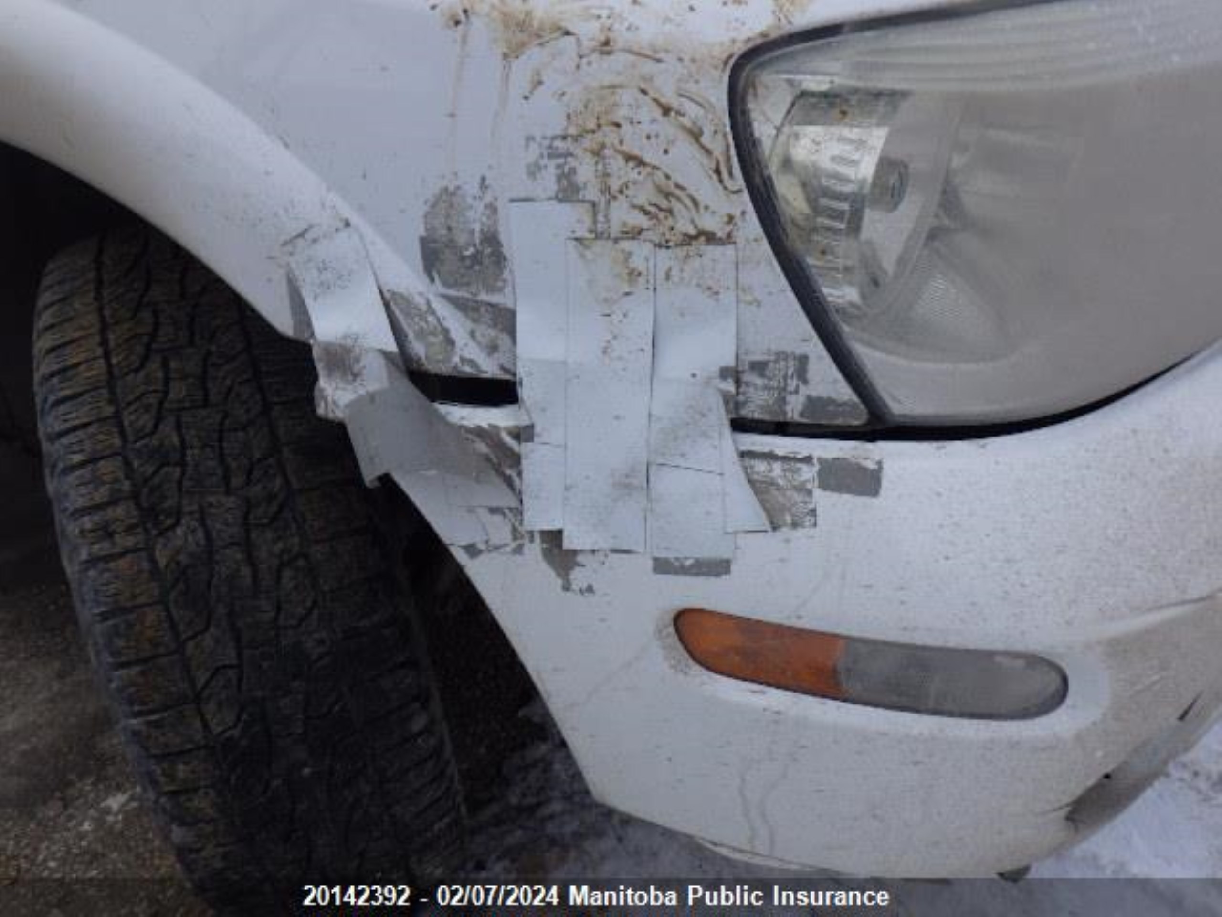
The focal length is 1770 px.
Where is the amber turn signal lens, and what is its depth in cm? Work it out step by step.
Pixel: (873, 670)
Endpoints: (679, 634), (1063, 696)
Span in the image = sqrt((1063 - 679)**2 + (696 - 634)**2) = 389 px
Real span ~ 22.5 cm
Distance = focal length * real span / span in the image = 1770 * 22.5 / 389 = 102.4 cm
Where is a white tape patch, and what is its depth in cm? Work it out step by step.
Pixel: (627, 391)
Endpoints: (579, 204), (675, 571)
Span in the image = sqrt((675 - 579)**2 + (571 - 204)**2) = 379 px
Real span ~ 21.1 cm
Distance = focal length * real span / span in the image = 1770 * 21.1 / 379 = 98.5 cm
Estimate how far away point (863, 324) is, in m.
0.979
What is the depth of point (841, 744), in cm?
103.9
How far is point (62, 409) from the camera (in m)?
1.181
